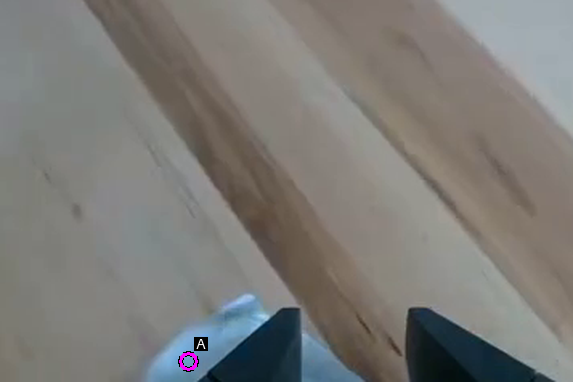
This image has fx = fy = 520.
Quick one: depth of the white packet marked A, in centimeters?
Looks like 11.4cm.
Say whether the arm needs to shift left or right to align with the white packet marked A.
Left, as far as I can tell.
